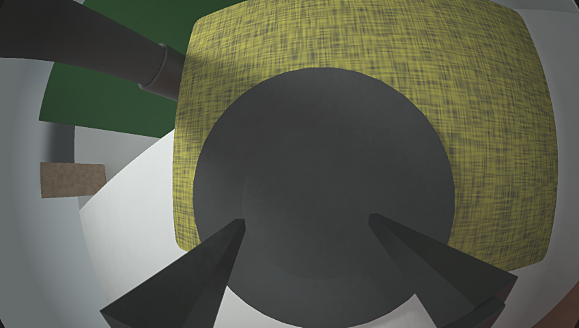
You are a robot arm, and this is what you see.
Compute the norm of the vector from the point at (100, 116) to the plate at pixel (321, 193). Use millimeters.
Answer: Roughly 901 millimeters.
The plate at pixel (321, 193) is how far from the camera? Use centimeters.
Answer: Depth: 19.2 centimeters.
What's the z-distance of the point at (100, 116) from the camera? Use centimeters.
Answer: The camera is 55.9 centimeters from the point at (100, 116).
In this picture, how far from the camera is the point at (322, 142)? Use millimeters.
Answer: 193 millimeters or so.
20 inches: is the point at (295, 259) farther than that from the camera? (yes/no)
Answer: No.
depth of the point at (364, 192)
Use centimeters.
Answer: The depth is 18.0 centimeters.
